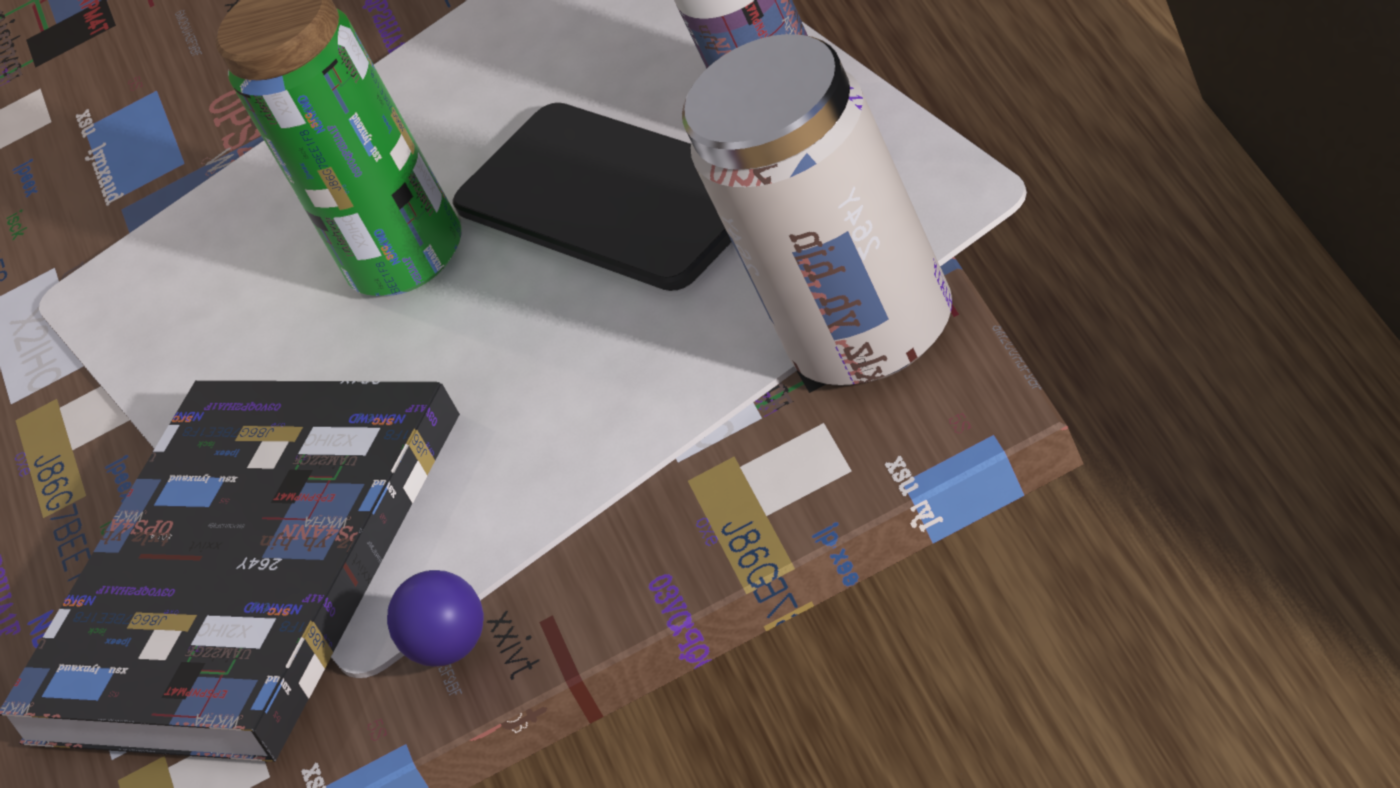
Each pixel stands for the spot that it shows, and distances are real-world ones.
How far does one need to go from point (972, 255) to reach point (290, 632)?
125.9 centimetres

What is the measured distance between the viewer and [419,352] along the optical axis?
1.731m

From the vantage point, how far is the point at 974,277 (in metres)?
2.760

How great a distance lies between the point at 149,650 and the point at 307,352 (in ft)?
0.658

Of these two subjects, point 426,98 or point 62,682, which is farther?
point 426,98

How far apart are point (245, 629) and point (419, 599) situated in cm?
9.6

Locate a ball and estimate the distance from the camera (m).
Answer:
[435, 618], 1.546 m

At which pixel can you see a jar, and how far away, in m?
[340,142], 1.702 m

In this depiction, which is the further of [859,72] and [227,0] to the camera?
[227,0]

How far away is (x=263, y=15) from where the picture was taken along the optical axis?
5.550 feet

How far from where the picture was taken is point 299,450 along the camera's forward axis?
5.502 feet

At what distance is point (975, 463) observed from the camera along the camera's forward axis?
5.077 ft

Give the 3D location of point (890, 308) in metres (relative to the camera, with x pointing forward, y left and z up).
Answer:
(1.573, -0.079, 0.035)

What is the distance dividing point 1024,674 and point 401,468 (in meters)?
0.894

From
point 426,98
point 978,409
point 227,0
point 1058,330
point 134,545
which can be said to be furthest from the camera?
point 1058,330

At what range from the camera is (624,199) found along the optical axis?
1742 millimetres

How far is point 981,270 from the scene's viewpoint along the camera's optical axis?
2.762 m

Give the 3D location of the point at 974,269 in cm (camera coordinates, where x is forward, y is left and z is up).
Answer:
(276.6, -20.0, 9.1)

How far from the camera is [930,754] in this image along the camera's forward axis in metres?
2.441
